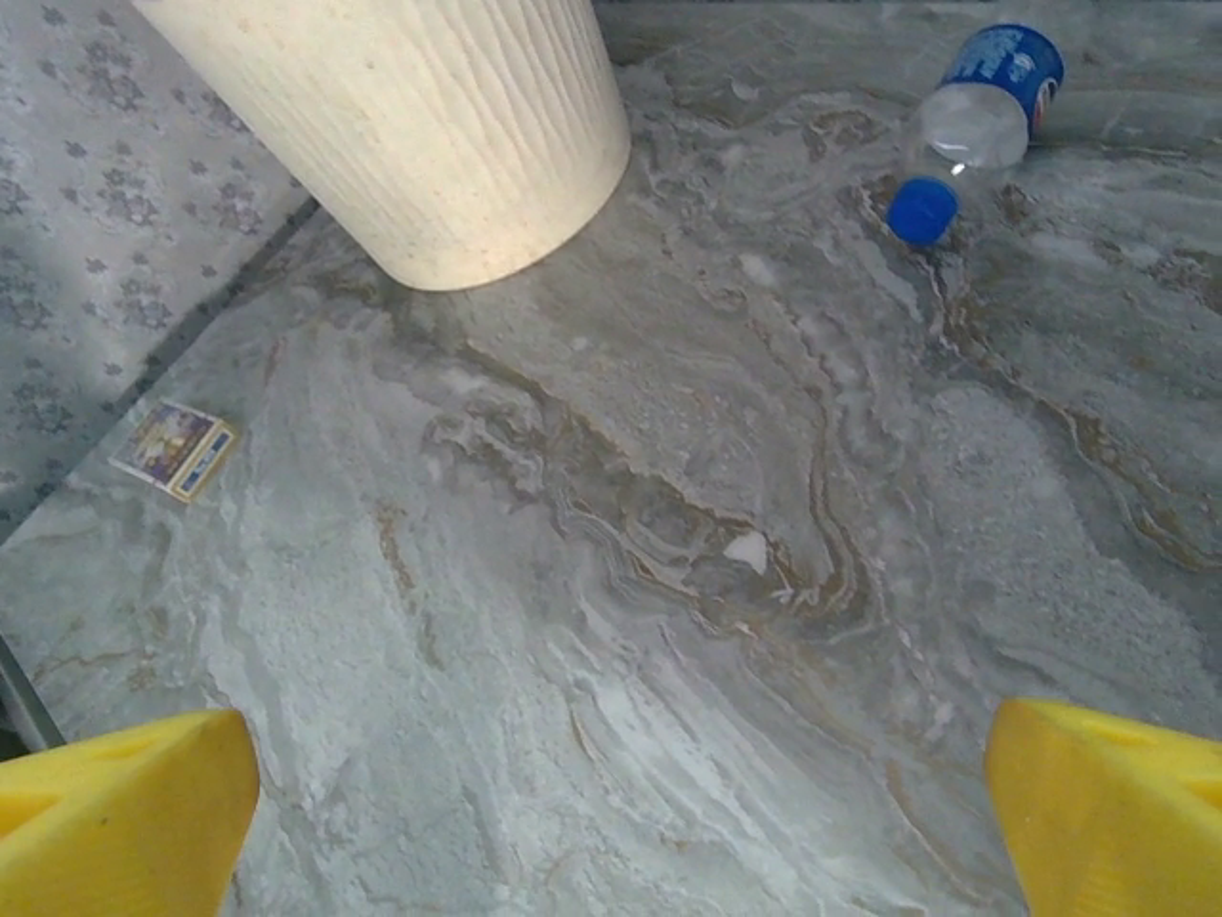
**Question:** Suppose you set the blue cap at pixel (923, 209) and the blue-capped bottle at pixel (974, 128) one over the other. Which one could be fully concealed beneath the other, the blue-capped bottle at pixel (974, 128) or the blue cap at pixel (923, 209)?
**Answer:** The blue cap.

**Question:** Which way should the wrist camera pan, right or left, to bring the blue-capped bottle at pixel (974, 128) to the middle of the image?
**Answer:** Right.

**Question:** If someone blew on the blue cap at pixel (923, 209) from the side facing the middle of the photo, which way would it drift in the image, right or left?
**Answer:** Right.

